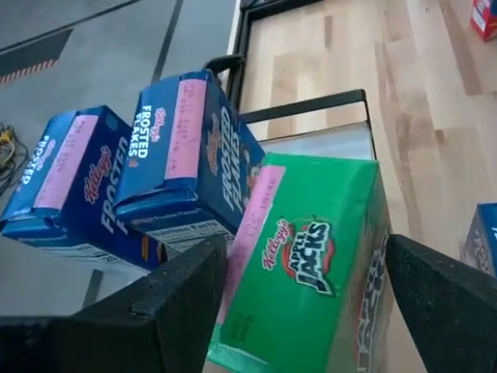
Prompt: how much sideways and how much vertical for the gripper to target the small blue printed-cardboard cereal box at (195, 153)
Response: left: 4.3 cm and up: 2.3 cm

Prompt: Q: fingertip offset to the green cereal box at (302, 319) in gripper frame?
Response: left: 0.3 cm, down: 0.8 cm and back: 2.4 cm

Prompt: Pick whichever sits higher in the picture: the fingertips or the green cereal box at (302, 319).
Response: the fingertips

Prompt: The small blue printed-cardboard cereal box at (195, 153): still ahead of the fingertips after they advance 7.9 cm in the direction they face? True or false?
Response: false

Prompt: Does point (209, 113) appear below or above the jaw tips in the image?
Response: above

